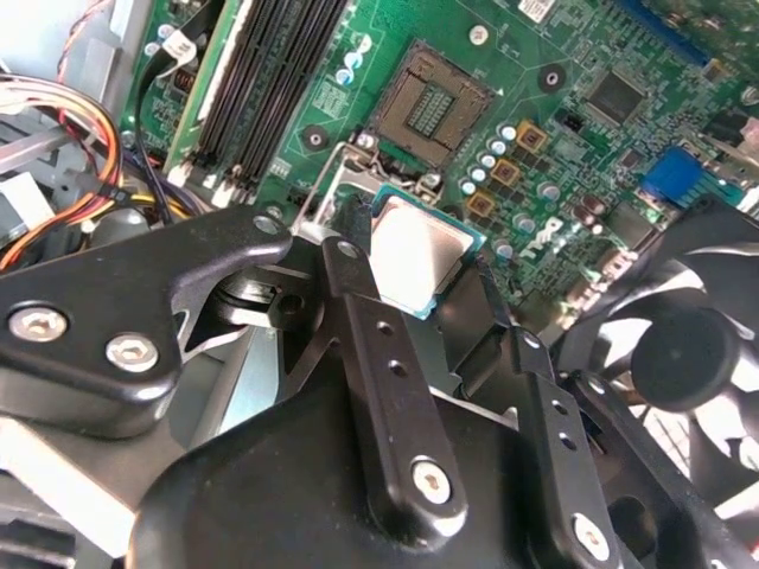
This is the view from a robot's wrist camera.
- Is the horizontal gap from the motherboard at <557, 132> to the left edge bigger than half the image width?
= yes
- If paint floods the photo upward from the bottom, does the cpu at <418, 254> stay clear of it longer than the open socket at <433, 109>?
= no
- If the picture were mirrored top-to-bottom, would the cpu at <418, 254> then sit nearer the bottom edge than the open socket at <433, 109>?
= no
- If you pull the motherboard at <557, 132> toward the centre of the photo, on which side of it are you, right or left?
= left
